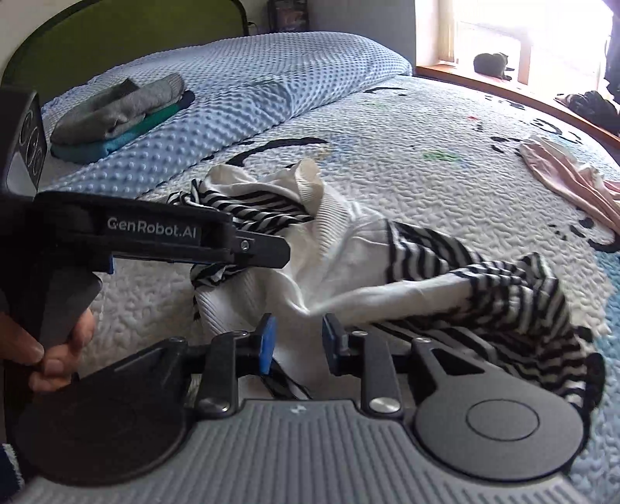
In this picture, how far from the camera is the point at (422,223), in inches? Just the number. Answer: 11.9
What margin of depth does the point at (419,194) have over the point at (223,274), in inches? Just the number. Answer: 4.8
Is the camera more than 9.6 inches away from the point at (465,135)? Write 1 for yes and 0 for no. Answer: 1
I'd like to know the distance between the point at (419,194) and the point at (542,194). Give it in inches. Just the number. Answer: 9.0
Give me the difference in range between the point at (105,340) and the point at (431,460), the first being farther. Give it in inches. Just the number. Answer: 7.4
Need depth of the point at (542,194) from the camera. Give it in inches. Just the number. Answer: 13.0
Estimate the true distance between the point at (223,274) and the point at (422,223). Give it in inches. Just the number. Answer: 8.6
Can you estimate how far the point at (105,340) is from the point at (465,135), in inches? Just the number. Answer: 27.1
